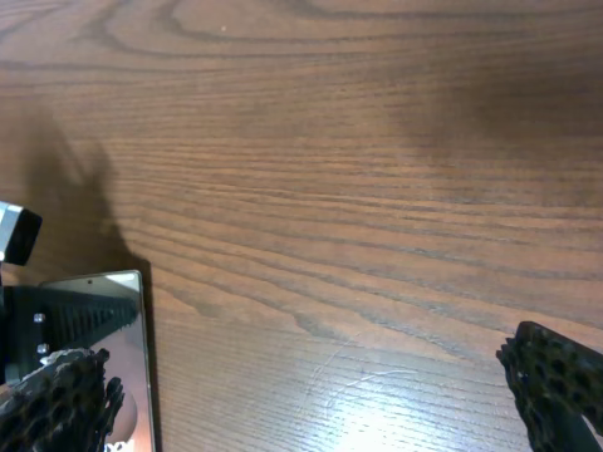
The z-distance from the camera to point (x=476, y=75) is 9.7 inches.
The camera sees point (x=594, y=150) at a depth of 8.6 inches.
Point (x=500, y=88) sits 9.4 inches from the camera.
